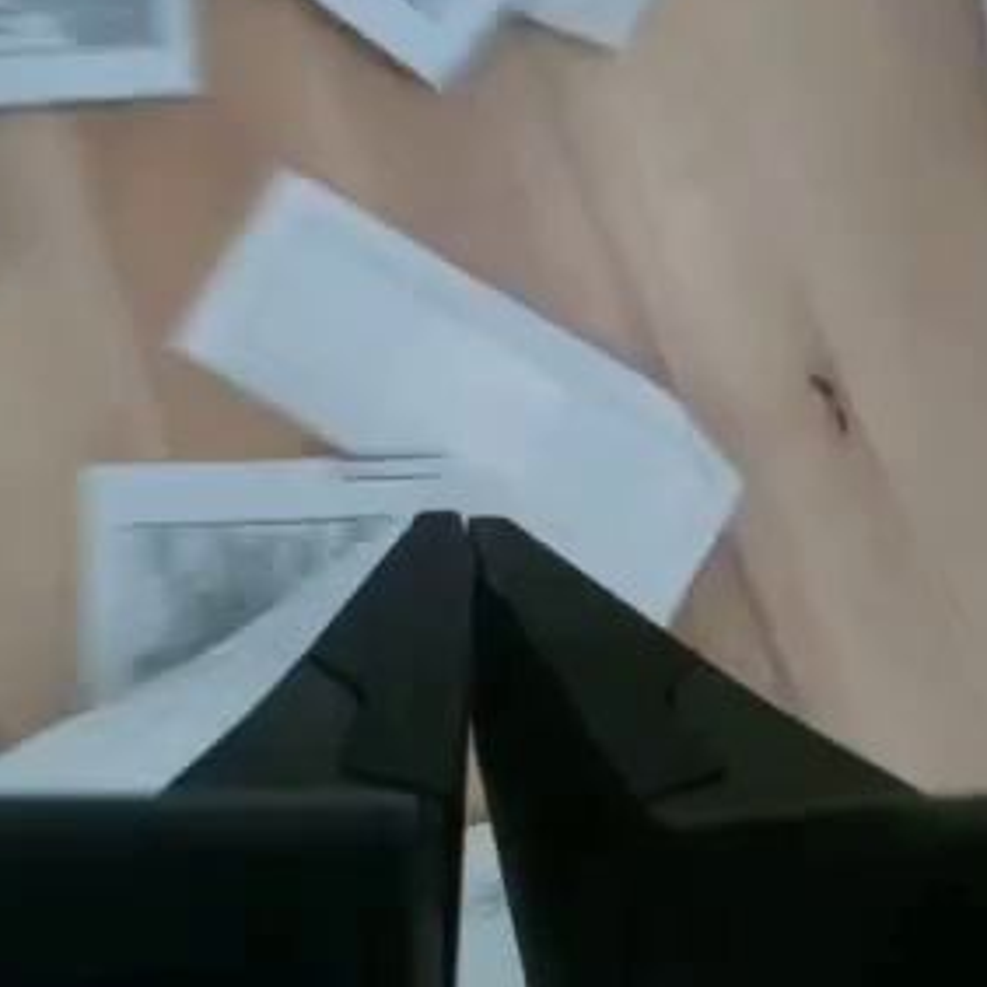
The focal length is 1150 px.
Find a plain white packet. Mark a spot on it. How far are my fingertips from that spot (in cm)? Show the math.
Where the fingertips would meet: at (496, 554), depth ≈ 10.9 cm
Plain white packet: at (344, 327), depth ≈ 18.0 cm
Forward = object depth - fingertip depth = 18.0 - 10.9 = 7.1 cm
Right of the fingertips ≈ -1.7 cm
Down from the fingertips ≈ -2.3 cm
Total distance = sqrt(forward^2 + right^2 + down^2) = sqrt(7.1^2 + (-1.7)^2 + (-2.3)^2) = 7.7 cm
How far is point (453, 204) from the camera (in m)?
0.182
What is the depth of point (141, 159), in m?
0.182
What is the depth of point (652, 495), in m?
0.178
